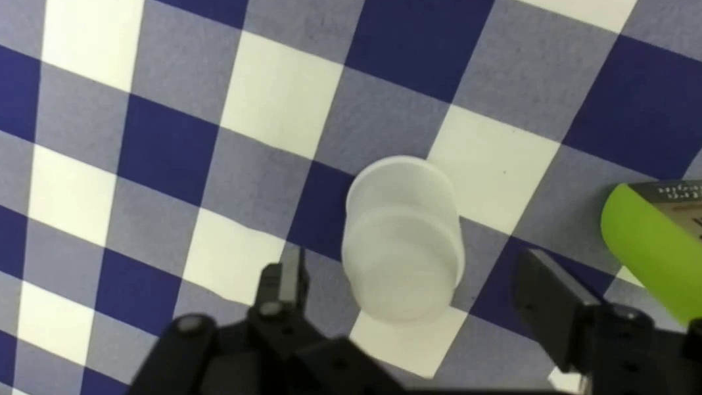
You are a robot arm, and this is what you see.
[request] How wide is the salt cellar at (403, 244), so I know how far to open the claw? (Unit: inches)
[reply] 1.5 inches
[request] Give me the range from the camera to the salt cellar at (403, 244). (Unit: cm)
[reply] 13.9 centimetres
